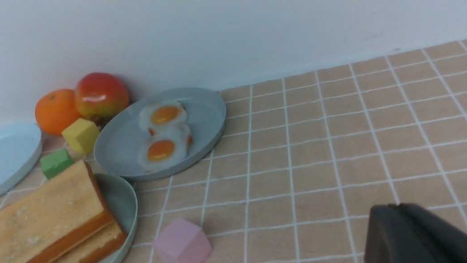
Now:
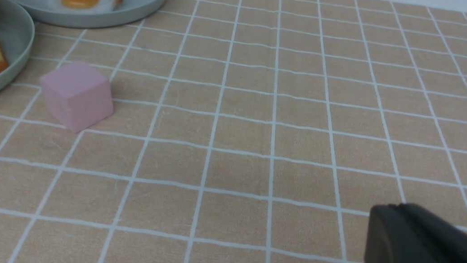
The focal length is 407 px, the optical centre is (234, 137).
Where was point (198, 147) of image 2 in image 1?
[288, 262]
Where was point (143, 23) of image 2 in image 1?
[213, 153]
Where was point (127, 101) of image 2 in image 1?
[220, 234]
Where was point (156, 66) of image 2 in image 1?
[234, 192]
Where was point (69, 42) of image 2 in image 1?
[163, 192]
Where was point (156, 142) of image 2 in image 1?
out of view
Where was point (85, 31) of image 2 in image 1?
[172, 177]
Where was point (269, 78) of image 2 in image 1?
[330, 172]
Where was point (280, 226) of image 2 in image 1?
out of view
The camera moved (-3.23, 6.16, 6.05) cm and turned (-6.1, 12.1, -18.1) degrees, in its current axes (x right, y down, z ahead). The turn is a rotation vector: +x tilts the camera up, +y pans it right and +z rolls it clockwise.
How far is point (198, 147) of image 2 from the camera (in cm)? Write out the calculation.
Same point in image 1: (288, 262)
Lens distortion: small
With the camera's turn undone = (288, 262) rotated by (6.1, -12.1, 18.1) degrees = (169, 214)
Shift in y = 214 - 147 = 67 px
Pixels from centre = 214 - 137 = 77 px
Depth = (focal length * move down - pixels from centre * move ahead) / shift = (407 * 6.16 - 77 * 6.05) / 67 = (2507.12 - 465.85) / 67 = 2041.27 / 67 = 30.5 cm
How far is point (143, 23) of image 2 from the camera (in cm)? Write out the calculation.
Same point in image 1: (213, 153)
Lens distortion: small
With the camera's turn undone = (213, 153) rotated by (6.1, -12.1, 18.1) degrees = (129, 89)
Shift in y = 89 - 23 = 66 px
Pixels from centre = 89 - 137 = -48 px
Depth = (focal length * move down - pixels from centre * move ahead) / shift = (407 * 6.16 - (-48) * 6.05) / 66 = (2507.12 - (-290.4)) / 66 = 2797.52 / 66 = 42.4 cm
